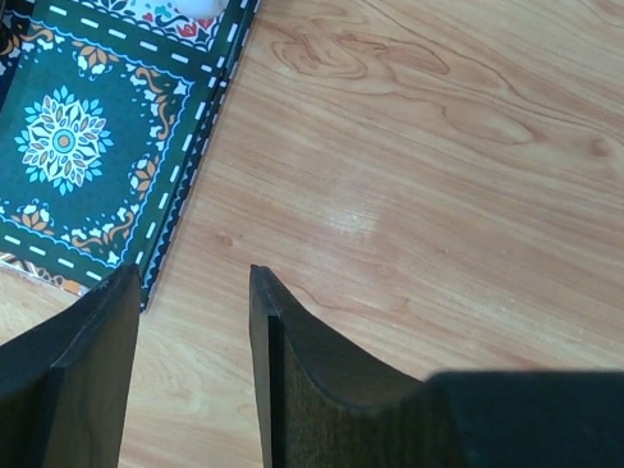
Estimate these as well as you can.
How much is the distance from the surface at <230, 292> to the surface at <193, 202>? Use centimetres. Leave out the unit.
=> 5
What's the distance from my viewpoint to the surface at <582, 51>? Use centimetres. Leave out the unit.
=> 27
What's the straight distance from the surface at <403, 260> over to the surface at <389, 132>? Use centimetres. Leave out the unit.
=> 6
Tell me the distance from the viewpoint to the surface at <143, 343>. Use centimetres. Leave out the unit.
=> 29
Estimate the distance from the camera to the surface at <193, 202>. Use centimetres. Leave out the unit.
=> 27
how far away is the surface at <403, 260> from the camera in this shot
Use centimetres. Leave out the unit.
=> 29
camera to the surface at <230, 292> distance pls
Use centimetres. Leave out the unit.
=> 28
